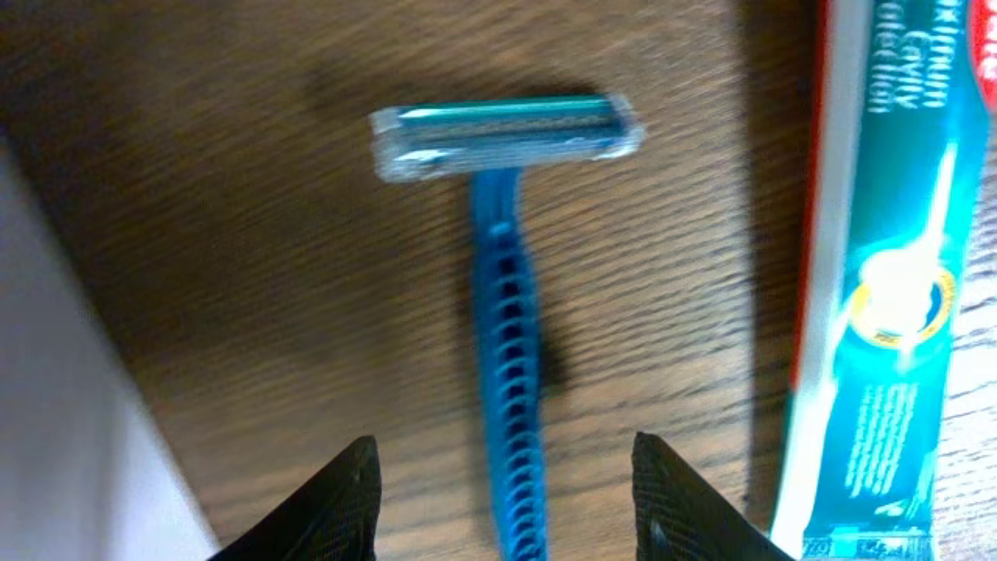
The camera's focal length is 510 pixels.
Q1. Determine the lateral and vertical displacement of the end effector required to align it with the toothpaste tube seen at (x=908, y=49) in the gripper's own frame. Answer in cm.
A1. Right: 6.2 centimeters, up: 7.1 centimeters.

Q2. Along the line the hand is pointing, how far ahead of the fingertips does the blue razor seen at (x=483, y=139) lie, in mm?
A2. 17 millimeters.

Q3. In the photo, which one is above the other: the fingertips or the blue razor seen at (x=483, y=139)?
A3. The blue razor seen at (x=483, y=139).

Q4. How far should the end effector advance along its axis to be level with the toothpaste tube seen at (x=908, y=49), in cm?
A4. 1.0 centimeters.

